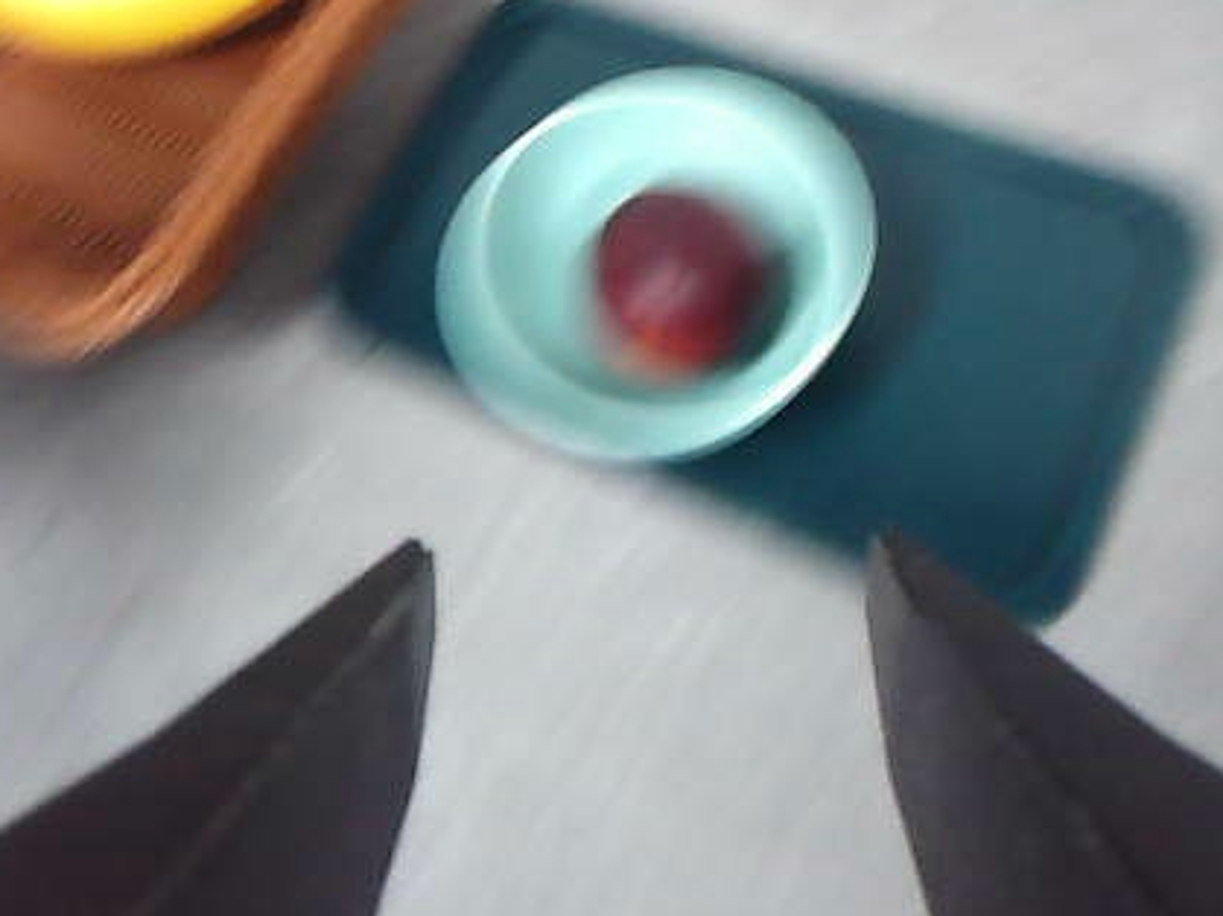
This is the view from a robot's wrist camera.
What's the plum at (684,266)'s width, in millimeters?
51 mm

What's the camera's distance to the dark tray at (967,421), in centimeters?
41.0 cm

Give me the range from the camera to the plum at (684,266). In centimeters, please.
38.4 cm

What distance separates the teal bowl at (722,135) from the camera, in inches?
16.4 in

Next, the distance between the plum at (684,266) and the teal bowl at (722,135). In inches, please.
2.1 in

